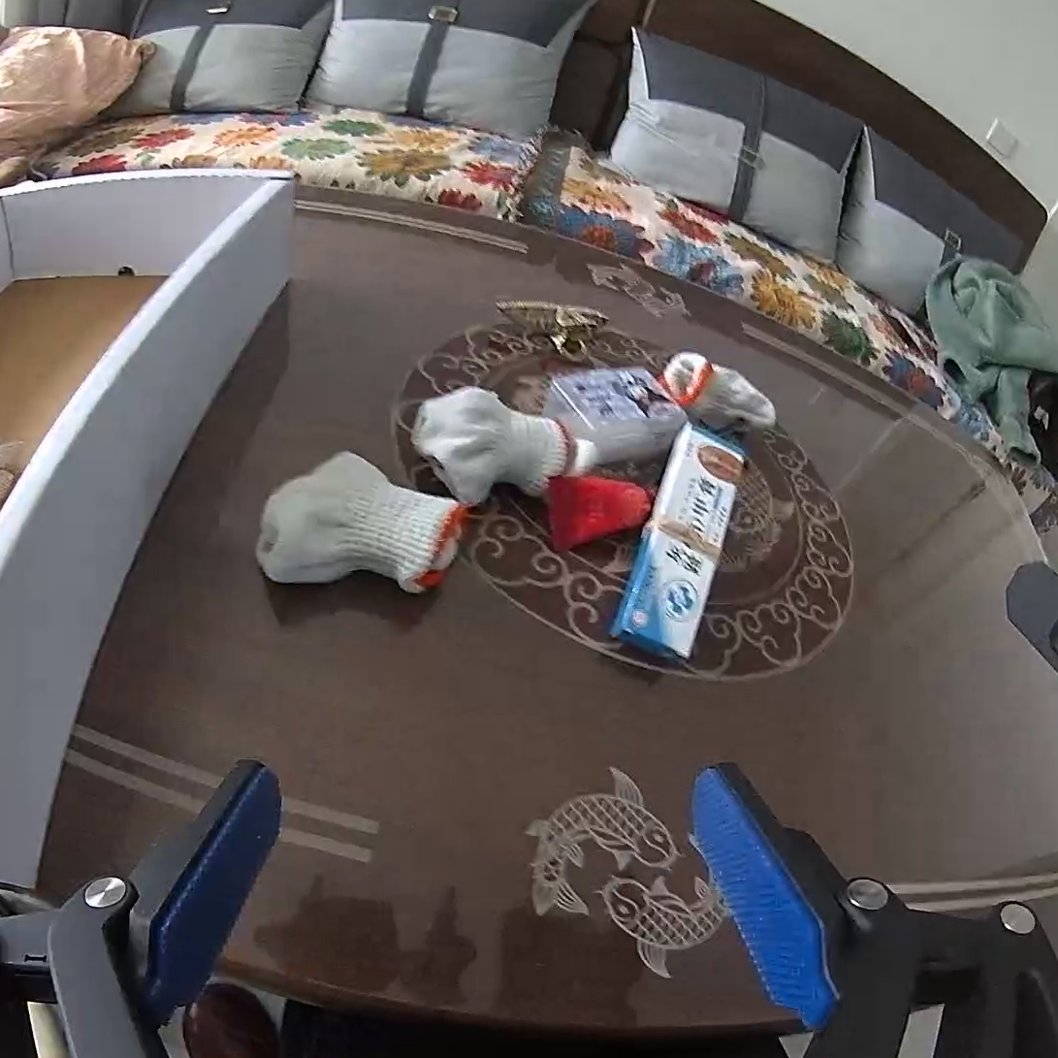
Q: Identify the one closer to the camera: the white cloth seen at (336, 520) or the glove seen at (476, 441).
A: The white cloth.
Q: Measure the white cloth seen at (336, 520) for me, longest side. I need it in m.
A: 0.098 metres.
Q: Wider than 0.04 metres? I mean the glove seen at (476, 441).
A: Yes.
